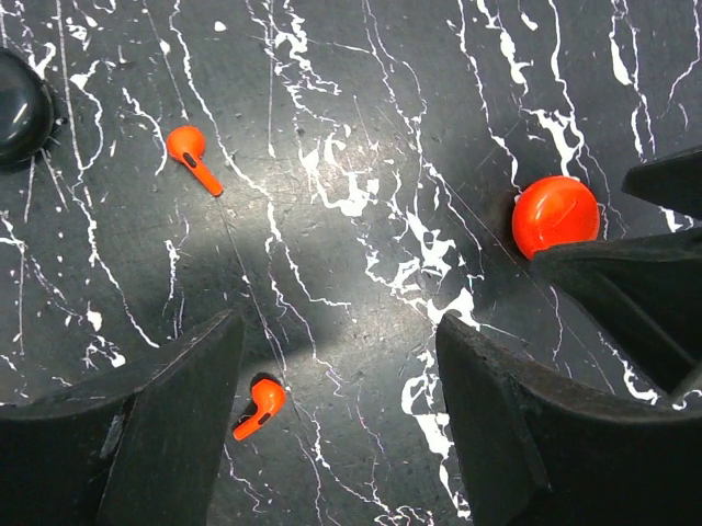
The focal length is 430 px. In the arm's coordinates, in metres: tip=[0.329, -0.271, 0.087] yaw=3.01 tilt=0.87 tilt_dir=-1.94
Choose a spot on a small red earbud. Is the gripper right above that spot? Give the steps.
Small red earbud: pixel (267, 391)
Going straight down, the gripper lands at: (304, 298)
Error right in the picture: about -0.020 m
Error up in the picture: about -0.043 m
Picture right, in the arm's axes = (cos(yaw), sin(yaw)) = (cos(3.01), sin(3.01)) = (-0.991, 0.131)
Picture up, in the arm's axes = (-sin(yaw), cos(yaw)) = (-0.131, -0.991)
Move = error right * picture right + error up * picture up = -0.020 * (-0.991, 0.131) + (-0.043) * (-0.131, -0.991) = (0.025, 0.040) m
Target = tip + move = (0.329, -0.271) + (0.025, 0.040) = (0.354, -0.231) m
Length of the move = sqrt(0.025^2 + 0.040^2) = 0.047 m
Lined up (within 0.02 m)? 0.047 >= 0.02, so no
